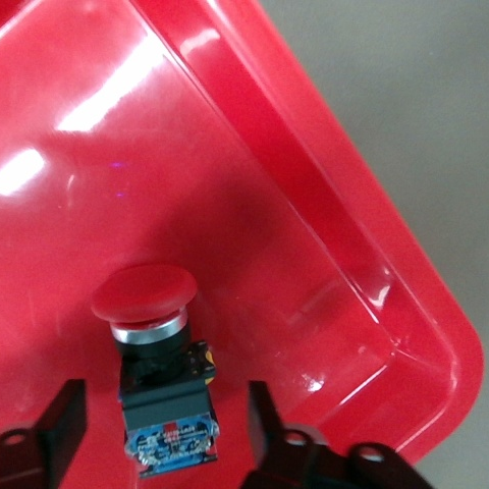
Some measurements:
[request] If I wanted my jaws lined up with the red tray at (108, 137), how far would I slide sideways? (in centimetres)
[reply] 2.1 cm left
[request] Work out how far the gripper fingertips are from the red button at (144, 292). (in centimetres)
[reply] about 5.2 cm
